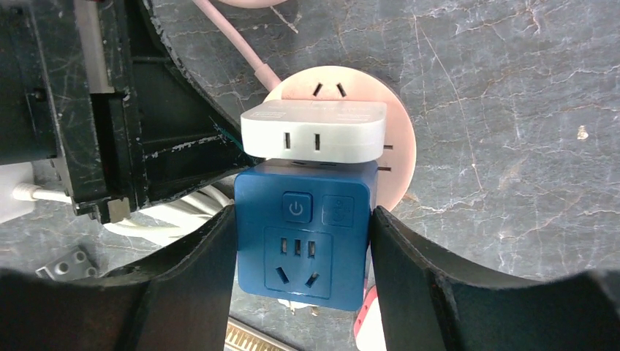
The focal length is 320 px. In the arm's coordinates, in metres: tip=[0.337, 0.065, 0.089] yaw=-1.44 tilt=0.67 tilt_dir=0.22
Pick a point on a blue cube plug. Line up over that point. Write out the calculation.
Blue cube plug: at (304, 201)
Where the gripper would land: (305, 212)
Gap right in the image: about 0.002 m
Gap up in the image: about 0.012 m
Image right, in the arm's axes = (cos(yaw), sin(yaw)) = (cos(-1.44), sin(-1.44)) = (0.130, -0.991)
Image up, in the arm's axes = (-sin(yaw), cos(yaw)) = (0.991, 0.130)
Move = gap right * image right + gap up * image up = 0.002 * (0.130, -0.991) + 0.012 * (0.991, 0.130) = (0.012, 0.000) m
Target = tip + move = (0.337, 0.065) + (0.012, 0.000) = (0.349, 0.065) m
Distance to move = sqrt(0.012^2 + 0.000^2) = 0.012 m
Already lined up (within 0.02 m)? 0.012 < 0.02, so yes
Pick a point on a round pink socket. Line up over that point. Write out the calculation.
Round pink socket: at (332, 83)
Where the gripper would land: (305, 212)
Gap right in the image: about 0.012 m
Gap up in the image: about 0.061 m
Image right, in the arm's axes = (cos(yaw), sin(yaw)) = (cos(-1.44), sin(-1.44)) = (0.130, -0.991)
Image up, in the arm's axes = (-sin(yaw), cos(yaw)) = (0.991, 0.130)
Move = gap right * image right + gap up * image up = 0.012 * (0.130, -0.991) + 0.061 * (0.991, 0.130) = (0.062, -0.004) m
Target = tip + move = (0.337, 0.065) + (0.062, -0.004) = (0.399, 0.061) m
Distance to move = sqrt(0.062^2 + (-0.004)^2) = 0.062 m
Already lined up (within 0.02 m)? 0.062 >= 0.02, so no
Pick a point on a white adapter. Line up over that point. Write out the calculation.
White adapter: at (293, 129)
Where the gripper would land: (305, 212)
Gap right in the image: about -0.004 m
Gap up in the image: about 0.040 m
Image right, in the arm's axes = (cos(yaw), sin(yaw)) = (cos(-1.44), sin(-1.44)) = (0.130, -0.991)
Image up, in the arm's axes = (-sin(yaw), cos(yaw)) = (0.991, 0.130)
Move = gap right * image right + gap up * image up = -0.004 * (0.130, -0.991) + 0.040 * (0.991, 0.130) = (0.039, 0.009) m
Target = tip + move = (0.337, 0.065) + (0.039, 0.009) = (0.376, 0.074) m
Distance to move = sqrt(0.039^2 + 0.009^2) = 0.040 m
Already lined up (within 0.02 m)? 0.040 >= 0.02, so no
